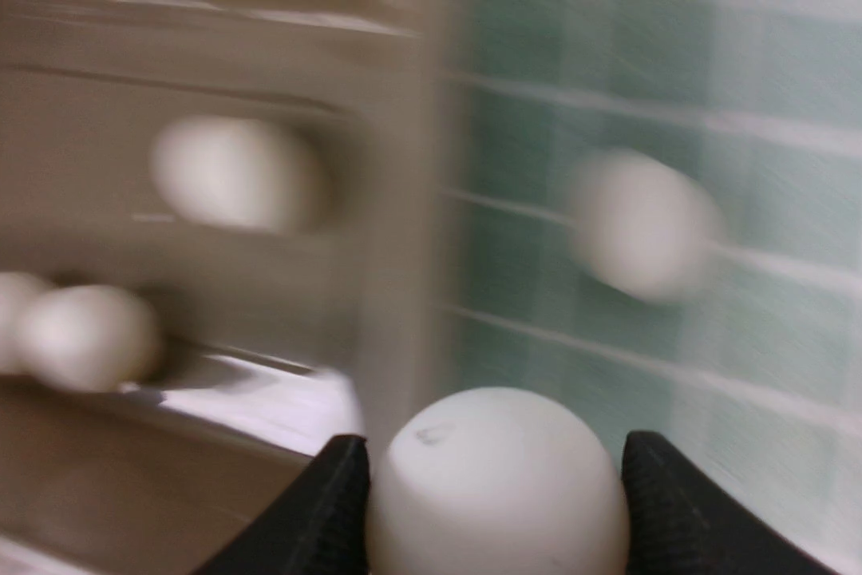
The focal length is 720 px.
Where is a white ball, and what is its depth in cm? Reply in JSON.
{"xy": [499, 493], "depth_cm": 9.4}
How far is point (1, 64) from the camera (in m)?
0.29
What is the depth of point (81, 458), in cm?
25.1
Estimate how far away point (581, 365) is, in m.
0.23
